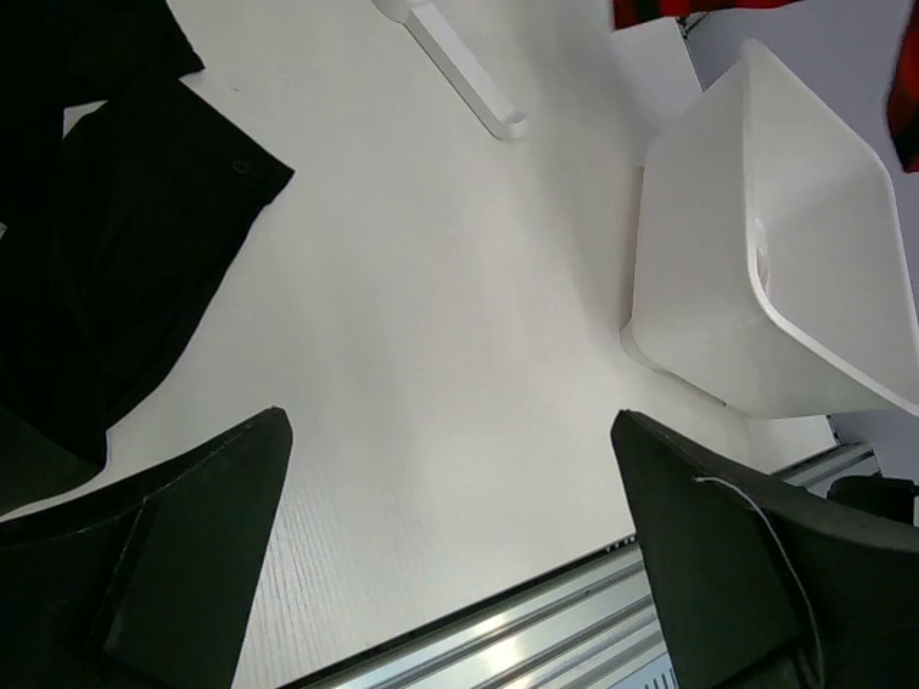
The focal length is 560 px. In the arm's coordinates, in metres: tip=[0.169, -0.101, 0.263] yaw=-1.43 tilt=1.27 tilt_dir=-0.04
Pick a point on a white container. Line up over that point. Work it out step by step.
White container: pixel (799, 336)
Spot straight below the gripper: (254, 498)
Error right in the picture ~ 0.367 m
Error up in the picture ~ 0.134 m
Picture right, in the arm's axes = (cos(yaw), sin(yaw)) = (cos(-1.43), sin(-1.43)) = (0.140, -0.990)
Picture up, in the arm's axes = (-sin(yaw), cos(yaw)) = (0.990, 0.140)
Move = error right * picture right + error up * picture up = 0.367 * (0.140, -0.990) + 0.134 * (0.990, 0.140) = (0.184, -0.345) m
New position = tip + move = (0.169, -0.101) + (0.184, -0.345) = (0.353, -0.446) m
Distance to move = sqrt(0.184**2 + (-0.345)**2) = 0.391 m
Already lined up (within 0.02 m)? 0.391 >= 0.02, so no
